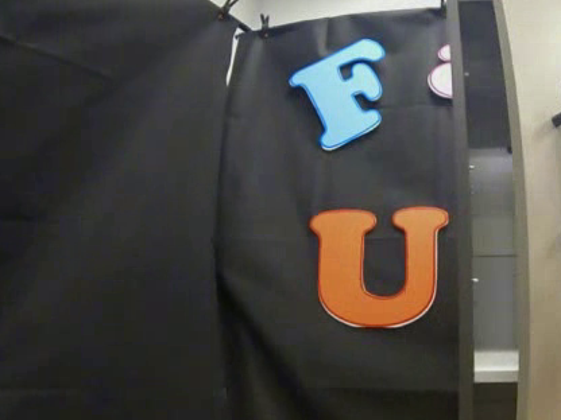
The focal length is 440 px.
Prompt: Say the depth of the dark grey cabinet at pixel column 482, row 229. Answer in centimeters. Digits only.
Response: 40.9

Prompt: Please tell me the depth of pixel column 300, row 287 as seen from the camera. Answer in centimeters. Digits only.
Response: 95.9

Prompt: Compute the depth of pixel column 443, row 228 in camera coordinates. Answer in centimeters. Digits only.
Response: 85.1

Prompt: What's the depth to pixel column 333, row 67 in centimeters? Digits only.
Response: 112.9

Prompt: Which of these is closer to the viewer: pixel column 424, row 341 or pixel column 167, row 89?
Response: pixel column 424, row 341

